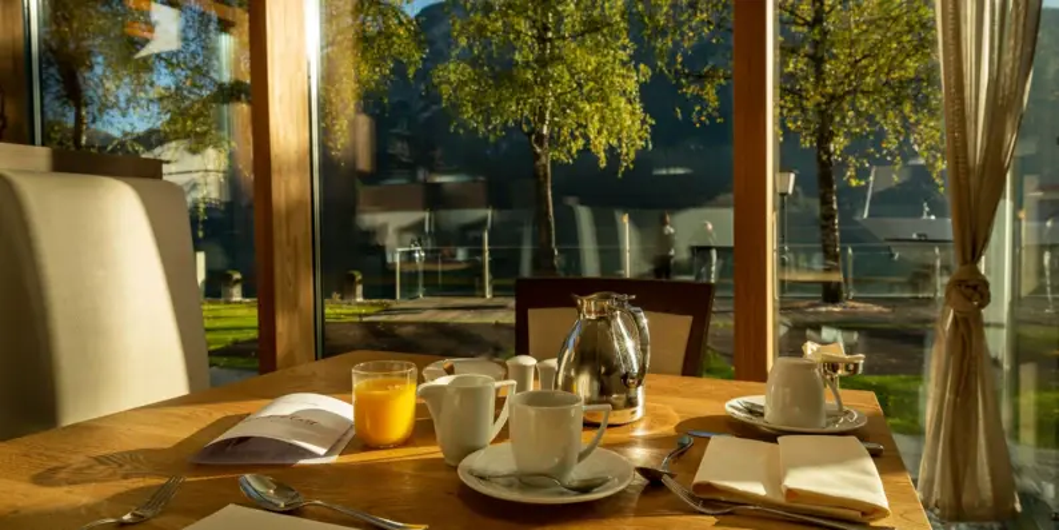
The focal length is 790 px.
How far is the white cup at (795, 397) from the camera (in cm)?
115.7
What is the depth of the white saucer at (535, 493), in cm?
93.7
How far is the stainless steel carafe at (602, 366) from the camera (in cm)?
123.4
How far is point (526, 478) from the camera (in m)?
0.90
